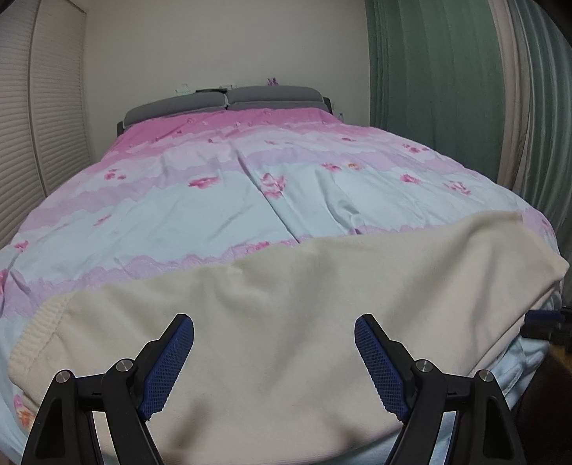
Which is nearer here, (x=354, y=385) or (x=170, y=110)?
(x=354, y=385)

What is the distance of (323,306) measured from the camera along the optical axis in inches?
8.27

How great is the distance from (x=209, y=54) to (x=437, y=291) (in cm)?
243.2

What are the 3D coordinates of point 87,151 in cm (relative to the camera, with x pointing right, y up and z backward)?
(-185.2, 82.4, -162.5)

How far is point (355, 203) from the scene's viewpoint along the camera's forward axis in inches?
16.21

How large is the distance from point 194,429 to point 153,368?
0.097 m

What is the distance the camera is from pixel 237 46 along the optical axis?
1757 mm

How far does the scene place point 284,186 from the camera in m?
0.464

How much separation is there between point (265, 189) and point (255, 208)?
0.067 metres

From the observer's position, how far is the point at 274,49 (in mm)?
1857

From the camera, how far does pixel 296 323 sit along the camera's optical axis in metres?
0.196

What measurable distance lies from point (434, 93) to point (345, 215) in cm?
193.6

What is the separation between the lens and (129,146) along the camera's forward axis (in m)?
1.119

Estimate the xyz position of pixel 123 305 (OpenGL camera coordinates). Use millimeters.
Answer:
(-154, -67, -184)

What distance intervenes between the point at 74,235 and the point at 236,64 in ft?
7.161

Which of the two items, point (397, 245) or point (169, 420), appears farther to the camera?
point (397, 245)

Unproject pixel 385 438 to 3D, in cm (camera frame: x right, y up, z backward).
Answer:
(7.2, -13.8, -11.0)

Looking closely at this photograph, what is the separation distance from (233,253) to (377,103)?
2559 mm

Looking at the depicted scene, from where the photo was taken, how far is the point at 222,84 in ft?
6.177

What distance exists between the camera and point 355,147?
30.67 inches

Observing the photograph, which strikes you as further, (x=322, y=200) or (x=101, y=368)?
(x=322, y=200)

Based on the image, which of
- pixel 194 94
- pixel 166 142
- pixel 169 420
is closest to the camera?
pixel 169 420

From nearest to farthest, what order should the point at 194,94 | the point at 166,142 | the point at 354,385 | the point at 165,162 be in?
the point at 354,385 → the point at 165,162 → the point at 166,142 → the point at 194,94
